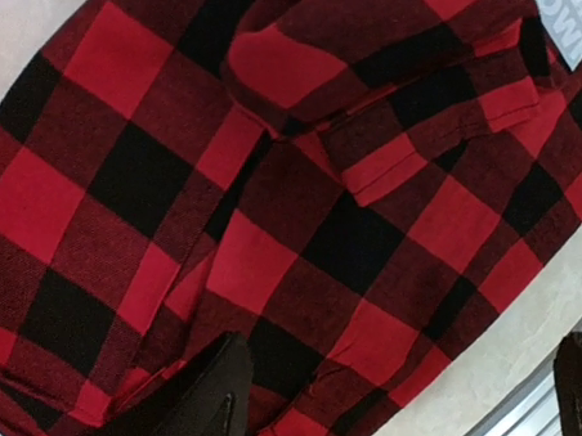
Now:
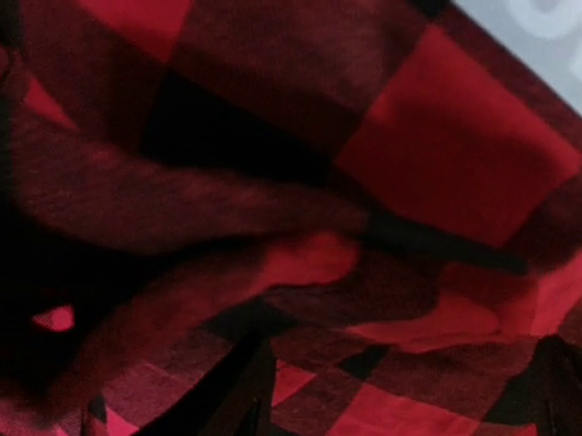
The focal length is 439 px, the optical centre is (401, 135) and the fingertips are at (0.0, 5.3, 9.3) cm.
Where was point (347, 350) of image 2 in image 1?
[450, 142]
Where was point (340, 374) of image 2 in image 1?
[433, 168]
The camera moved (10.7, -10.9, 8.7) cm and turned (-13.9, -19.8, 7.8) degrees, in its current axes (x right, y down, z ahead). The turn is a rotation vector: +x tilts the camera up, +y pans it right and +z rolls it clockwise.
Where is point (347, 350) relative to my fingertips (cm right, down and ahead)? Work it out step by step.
Match in image 1: (450, 142)
Lens distortion: large, but it has little effect on this depth
With the camera's turn undone = (450, 142) rotated by (13.9, 19.8, -7.8) degrees = (614, 8)
Shift in y = 8 - 350 = -342 px
Pixels from centre = 8 - 135 = -127 px
Depth = (focal length * move down - pixels from centre * move ahead) / shift = (439 * (-10.9) - (-127) * 8.7) / (-342) = (-4785.1 - (-1104.9)) / (-342) = -3680.2 / (-342) = 10.8 cm
Right of the camera: about -1.5 cm
Down from the camera: about 5.8 cm
From the fingertips = (right, down, depth) - fingertips = (-1.5, 5.8, 10.8) - (0.0, 5.3, 9.3) = (-1.5, 0.5, 1.5) cm
Between the fingers? maybe
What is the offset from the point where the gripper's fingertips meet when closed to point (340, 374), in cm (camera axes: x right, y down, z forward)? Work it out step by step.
Match in image 1: (433, 168)
Lens distortion: too large to triangulate
Depth by eye: about 10.8 cm
Right of the camera: about -1.7 cm
Down from the camera: about 6.6 cm
From the fingertips = (right, down, depth) - fingertips = (-1.7, 6.6, 10.8) - (0.0, 5.3, 9.3) = (-1.7, 1.3, 1.5) cm
Between the fingers? no
